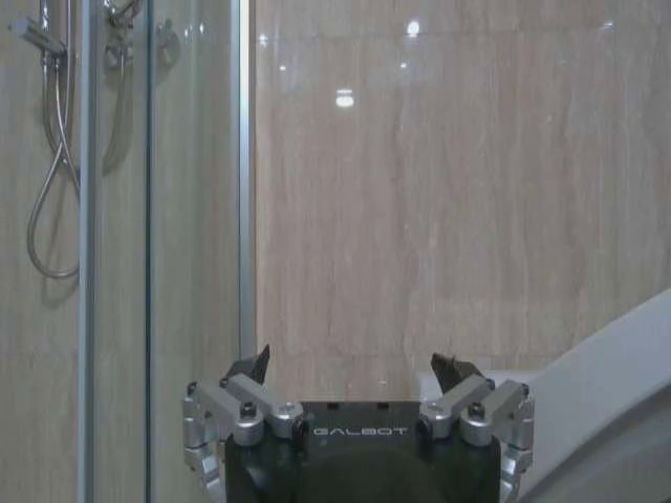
The depth of pixel <532, 151> is 0.78 metres.
From the viewpoint of this photo, pixel <173, 277> is 0.47 metres away.
Of the two, pixel <152, 371> and pixel <206, 212>, the farther is pixel <206, 212>.
A string stretched from pixel <281, 302> to pixel <173, 277> would measure 0.31 metres.
